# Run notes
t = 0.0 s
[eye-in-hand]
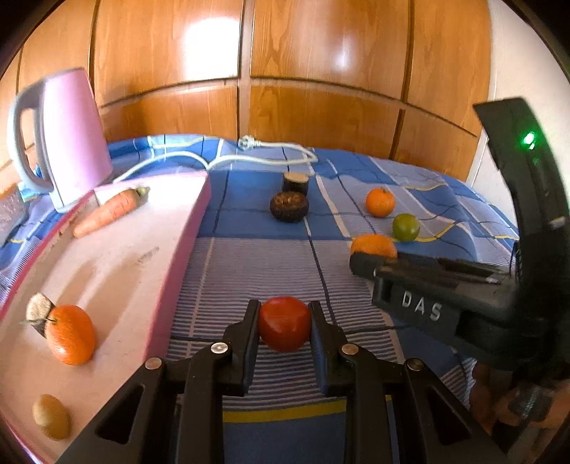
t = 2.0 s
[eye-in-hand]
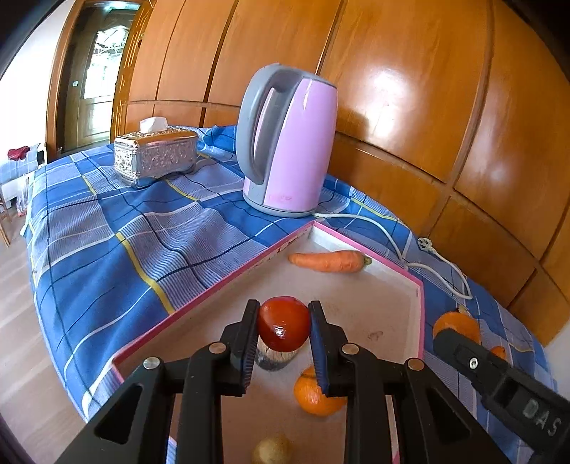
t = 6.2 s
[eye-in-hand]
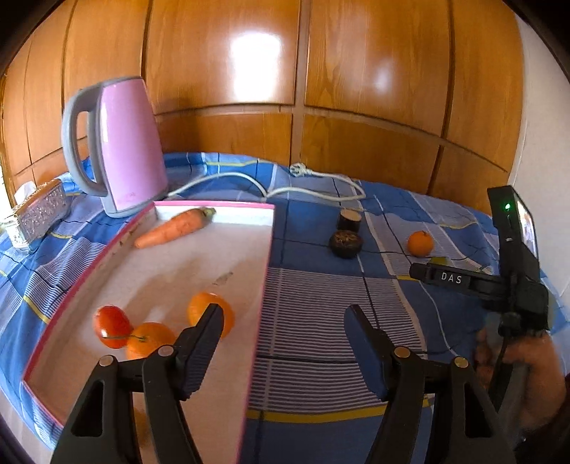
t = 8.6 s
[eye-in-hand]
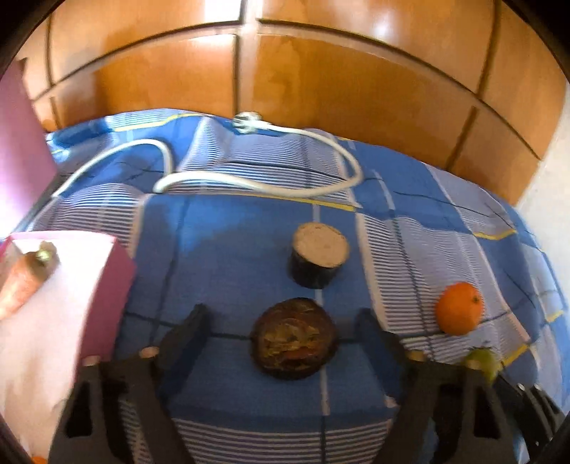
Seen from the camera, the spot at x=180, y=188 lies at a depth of 159 mm.
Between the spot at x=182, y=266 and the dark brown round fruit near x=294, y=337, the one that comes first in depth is the dark brown round fruit near x=294, y=337.
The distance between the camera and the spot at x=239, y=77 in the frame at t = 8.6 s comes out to 226 mm.
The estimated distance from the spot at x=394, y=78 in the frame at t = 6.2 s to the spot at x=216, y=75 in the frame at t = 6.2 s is 402 mm.
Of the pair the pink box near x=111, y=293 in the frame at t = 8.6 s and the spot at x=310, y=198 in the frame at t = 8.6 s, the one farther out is the spot at x=310, y=198 in the frame at t = 8.6 s.
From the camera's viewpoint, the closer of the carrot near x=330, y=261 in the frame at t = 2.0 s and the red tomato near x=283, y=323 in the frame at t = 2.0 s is the red tomato.
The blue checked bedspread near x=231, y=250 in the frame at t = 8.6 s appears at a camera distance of 139 mm.
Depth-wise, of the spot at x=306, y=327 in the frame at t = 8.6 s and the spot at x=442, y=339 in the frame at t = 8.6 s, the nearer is the spot at x=306, y=327 in the frame at t = 8.6 s.
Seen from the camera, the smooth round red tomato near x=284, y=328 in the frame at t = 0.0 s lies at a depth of 101 mm.
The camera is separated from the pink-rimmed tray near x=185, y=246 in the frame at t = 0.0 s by 159 mm.
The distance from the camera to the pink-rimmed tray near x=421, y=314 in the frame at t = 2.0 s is 209 mm.
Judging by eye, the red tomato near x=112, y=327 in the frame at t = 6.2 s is 109 mm from the camera.
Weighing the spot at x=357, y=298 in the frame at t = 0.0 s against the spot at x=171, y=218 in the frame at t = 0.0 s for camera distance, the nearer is the spot at x=357, y=298 in the frame at t = 0.0 s.
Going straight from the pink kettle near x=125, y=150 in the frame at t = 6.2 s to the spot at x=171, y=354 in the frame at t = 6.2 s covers 342 mm.
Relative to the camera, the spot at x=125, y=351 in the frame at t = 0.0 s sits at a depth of 101 mm.
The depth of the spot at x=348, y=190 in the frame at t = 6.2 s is 416 mm.
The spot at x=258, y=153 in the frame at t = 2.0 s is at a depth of 313 mm.
